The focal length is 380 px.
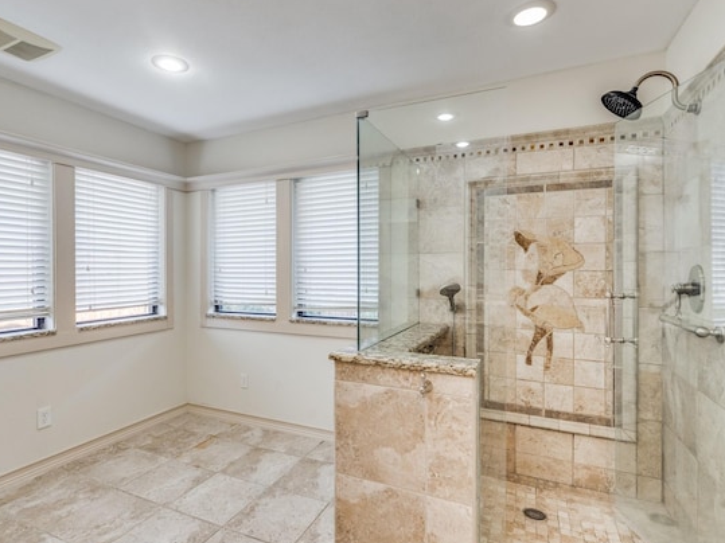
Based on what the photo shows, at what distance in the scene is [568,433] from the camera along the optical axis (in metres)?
2.27

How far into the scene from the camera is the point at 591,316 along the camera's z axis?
222 centimetres

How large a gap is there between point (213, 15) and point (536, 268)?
2150 mm

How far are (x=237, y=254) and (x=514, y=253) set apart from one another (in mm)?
2240

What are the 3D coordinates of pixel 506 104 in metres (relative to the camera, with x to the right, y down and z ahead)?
(0.86, -1.01, 2.31)

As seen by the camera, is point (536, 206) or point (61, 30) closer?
point (61, 30)

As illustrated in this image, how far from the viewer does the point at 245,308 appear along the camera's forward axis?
10.7 ft

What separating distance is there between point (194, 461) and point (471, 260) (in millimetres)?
2258

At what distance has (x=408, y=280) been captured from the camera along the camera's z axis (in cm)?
226

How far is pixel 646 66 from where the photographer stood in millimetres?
2085

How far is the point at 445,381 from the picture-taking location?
4.62 feet

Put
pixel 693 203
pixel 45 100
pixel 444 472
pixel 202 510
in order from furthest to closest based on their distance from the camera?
1. pixel 45 100
2. pixel 202 510
3. pixel 693 203
4. pixel 444 472

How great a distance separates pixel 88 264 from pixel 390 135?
92.8 inches

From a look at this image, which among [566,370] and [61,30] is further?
[566,370]

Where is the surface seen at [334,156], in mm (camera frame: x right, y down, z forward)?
(-216, -855, 2784)

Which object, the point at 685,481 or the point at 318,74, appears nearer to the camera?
the point at 685,481

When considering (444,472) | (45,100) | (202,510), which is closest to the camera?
(444,472)

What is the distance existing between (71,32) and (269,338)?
2.27 meters

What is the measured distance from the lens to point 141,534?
5.98 ft

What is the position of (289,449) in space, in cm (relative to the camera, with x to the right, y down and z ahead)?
(-54, 131, 275)

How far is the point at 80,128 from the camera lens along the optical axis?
2573mm

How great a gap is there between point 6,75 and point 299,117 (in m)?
1.78

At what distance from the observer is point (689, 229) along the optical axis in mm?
1736
